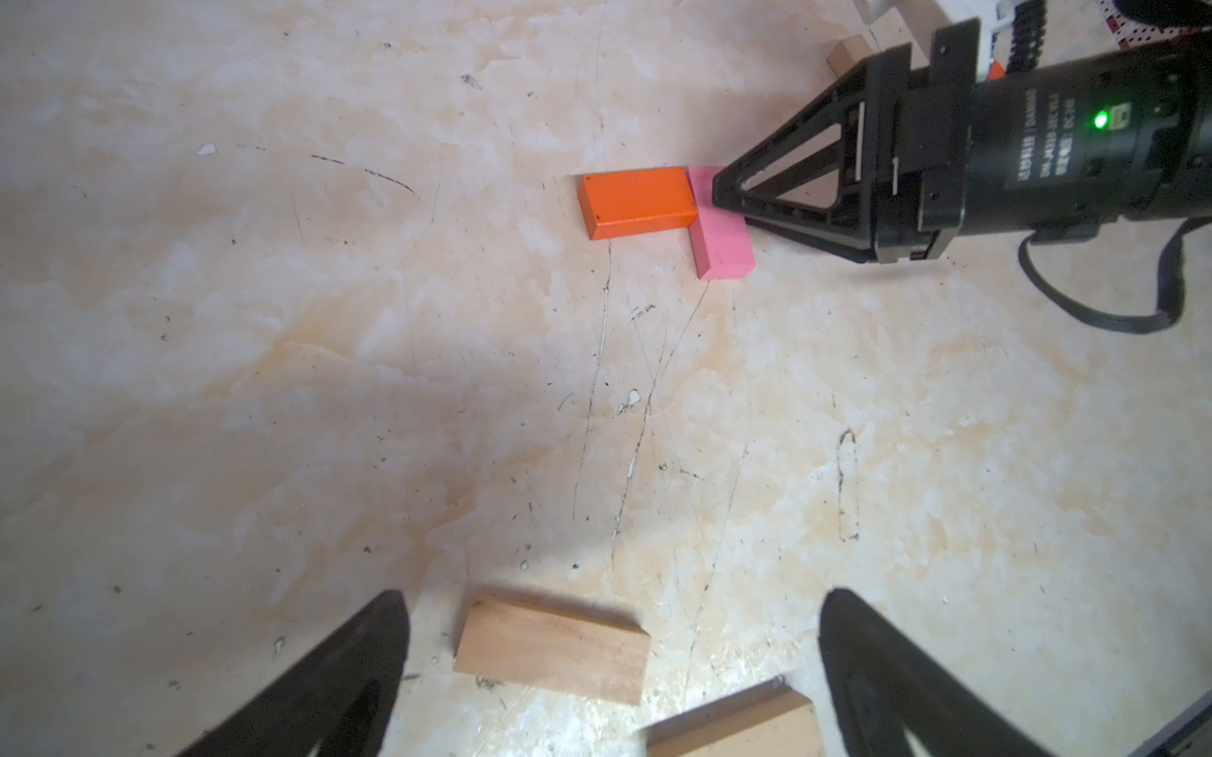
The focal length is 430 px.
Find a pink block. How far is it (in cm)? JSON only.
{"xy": [721, 245], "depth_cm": 23.3}
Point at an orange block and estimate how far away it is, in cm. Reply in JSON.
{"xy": [629, 200], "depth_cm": 22.5}
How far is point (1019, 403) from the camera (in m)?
0.284
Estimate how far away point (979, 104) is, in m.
0.165
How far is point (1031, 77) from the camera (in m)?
0.161
